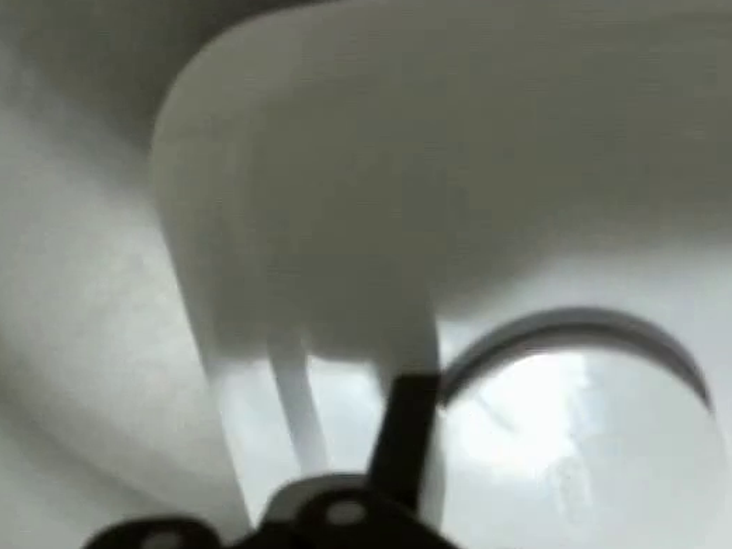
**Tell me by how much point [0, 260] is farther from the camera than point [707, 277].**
Approx. 0.9 inches

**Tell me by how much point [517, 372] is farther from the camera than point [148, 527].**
Approx. 1.9 inches

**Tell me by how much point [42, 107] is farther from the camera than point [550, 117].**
Approx. 0.9 inches

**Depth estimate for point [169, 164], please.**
Approx. 6.1 inches

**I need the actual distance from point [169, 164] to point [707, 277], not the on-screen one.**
Approx. 3.3 inches

